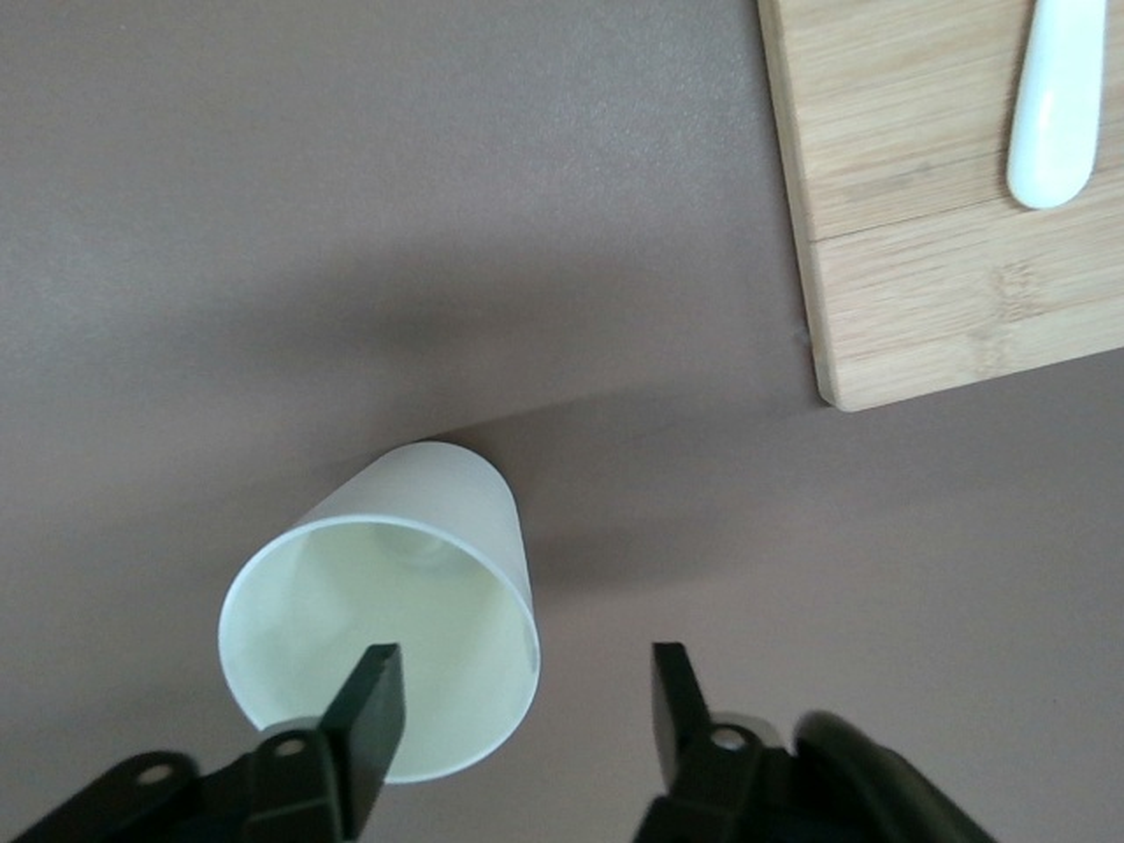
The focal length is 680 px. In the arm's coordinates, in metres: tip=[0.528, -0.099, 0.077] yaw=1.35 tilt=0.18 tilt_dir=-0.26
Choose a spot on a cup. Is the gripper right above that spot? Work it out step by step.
Cup: at (411, 557)
Where the gripper would land: (523, 646)
Gap right in the picture: about -0.044 m
Gap up in the picture: about -0.010 m, after correcting for the viewing angle (in raw pixels, the point is above the landing spot)
Picture right, in the arm's axes = (cos(yaw), sin(yaw)) = (cos(1.35), sin(1.35)) = (0.219, 0.976)
Picture up, in the arm's axes = (-sin(yaw), cos(yaw)) = (-0.976, 0.219)
Move = gap right * picture right + gap up * picture up = -0.044 * (0.219, 0.976) + (-0.010) * (-0.976, 0.219) = (0.000, -0.045) m
New position = tip + move = (0.528, -0.099) + (0.000, -0.045) = (0.528, -0.144) m
Distance to move = sqrt(0.000^2 + (-0.045)^2) = 0.045 m
Lined up (within 0.02 m)? 0.045 >= 0.02, so no
